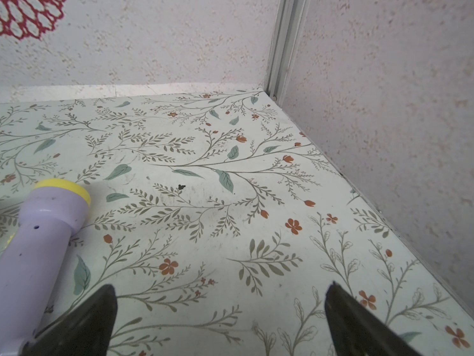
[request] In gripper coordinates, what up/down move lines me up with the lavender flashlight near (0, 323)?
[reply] down by 43 mm
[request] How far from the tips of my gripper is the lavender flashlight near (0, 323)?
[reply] 141 mm
